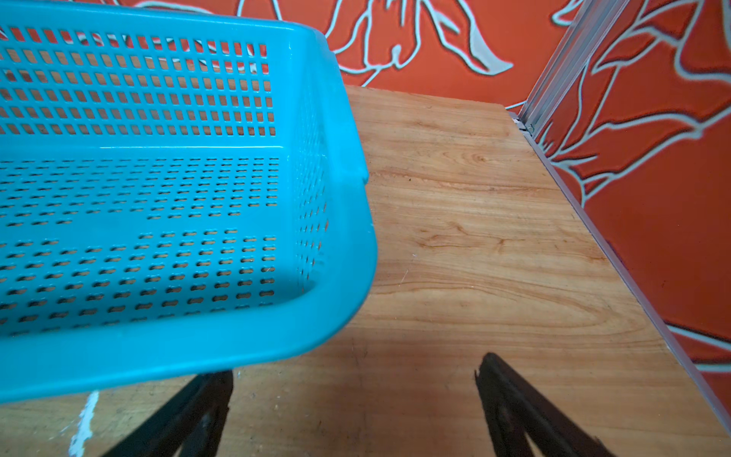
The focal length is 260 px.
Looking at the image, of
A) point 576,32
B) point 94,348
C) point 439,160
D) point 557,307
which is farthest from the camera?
point 576,32

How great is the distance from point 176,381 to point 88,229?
0.126 m

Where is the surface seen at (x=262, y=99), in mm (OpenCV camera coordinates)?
(-88, -105, 238)

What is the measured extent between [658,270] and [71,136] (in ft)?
1.917

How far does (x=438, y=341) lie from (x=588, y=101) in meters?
0.412

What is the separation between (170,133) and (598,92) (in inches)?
20.80

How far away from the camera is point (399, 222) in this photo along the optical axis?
239mm

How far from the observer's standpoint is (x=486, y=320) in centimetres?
18.9

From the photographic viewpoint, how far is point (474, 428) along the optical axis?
14.7 centimetres

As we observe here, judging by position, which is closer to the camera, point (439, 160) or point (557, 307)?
point (557, 307)

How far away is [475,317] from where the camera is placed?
0.190 metres

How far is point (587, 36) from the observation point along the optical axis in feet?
1.180

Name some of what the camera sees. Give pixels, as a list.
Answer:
- teal mesh basket (198, 356)

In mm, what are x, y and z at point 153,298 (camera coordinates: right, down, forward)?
(-126, 46, 159)

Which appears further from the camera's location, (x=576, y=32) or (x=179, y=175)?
(x=576, y=32)

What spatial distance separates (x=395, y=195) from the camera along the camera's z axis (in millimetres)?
262

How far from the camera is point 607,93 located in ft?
1.111

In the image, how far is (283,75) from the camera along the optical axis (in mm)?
229
